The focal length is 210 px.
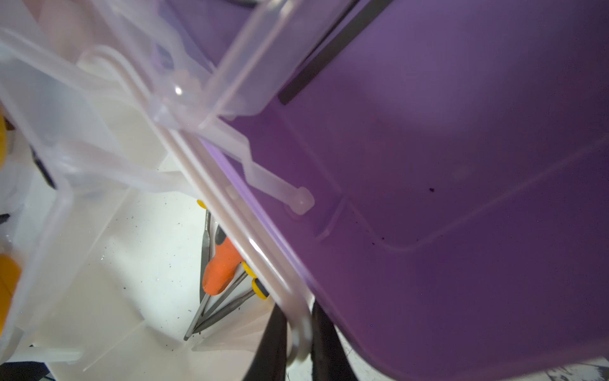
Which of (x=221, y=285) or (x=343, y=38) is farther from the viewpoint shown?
(x=221, y=285)

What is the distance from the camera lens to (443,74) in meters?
0.10

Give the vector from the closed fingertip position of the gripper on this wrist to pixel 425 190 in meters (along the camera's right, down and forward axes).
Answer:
(0.069, -0.049, 0.024)

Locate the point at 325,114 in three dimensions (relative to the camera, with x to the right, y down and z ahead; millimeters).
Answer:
(16, -40, 127)

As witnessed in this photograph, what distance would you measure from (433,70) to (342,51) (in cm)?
4.6

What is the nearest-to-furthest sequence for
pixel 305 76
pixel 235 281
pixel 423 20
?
pixel 423 20, pixel 305 76, pixel 235 281

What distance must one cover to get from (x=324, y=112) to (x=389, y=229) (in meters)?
0.08

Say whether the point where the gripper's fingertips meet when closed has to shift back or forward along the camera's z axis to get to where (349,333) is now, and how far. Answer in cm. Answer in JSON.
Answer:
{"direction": "back", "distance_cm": 2.2}

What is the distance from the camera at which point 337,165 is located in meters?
0.13

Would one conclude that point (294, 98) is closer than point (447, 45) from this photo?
No

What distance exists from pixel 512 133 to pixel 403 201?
0.06 m

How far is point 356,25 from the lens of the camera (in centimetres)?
10.9

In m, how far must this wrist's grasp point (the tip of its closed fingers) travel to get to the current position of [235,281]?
0.10

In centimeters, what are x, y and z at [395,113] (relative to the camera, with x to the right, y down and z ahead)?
(5.1, -3.7, 11.4)

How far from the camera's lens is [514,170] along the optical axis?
103 mm

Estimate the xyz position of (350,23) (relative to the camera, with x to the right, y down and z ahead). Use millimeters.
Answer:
(26, -78, 110)

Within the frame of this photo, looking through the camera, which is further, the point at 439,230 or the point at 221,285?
the point at 221,285

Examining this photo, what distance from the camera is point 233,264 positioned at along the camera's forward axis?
172 mm

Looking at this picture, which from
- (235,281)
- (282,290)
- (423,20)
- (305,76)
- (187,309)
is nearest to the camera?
(282,290)

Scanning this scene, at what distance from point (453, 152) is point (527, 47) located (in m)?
0.05

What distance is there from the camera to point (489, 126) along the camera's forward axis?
10.2cm

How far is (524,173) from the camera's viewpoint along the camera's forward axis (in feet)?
0.33

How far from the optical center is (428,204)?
0.393 ft

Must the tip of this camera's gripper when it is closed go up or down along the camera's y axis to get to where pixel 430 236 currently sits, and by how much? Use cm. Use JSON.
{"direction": "up", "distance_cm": 2.4}

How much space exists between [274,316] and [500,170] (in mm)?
123

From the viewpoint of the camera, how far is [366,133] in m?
0.12
